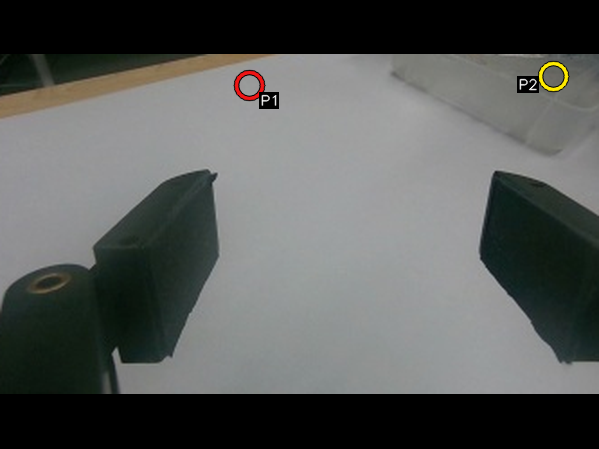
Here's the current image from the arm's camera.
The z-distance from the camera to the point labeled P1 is 404 millimeters.
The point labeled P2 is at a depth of 401 millimeters.
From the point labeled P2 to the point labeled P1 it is 330 millimeters.
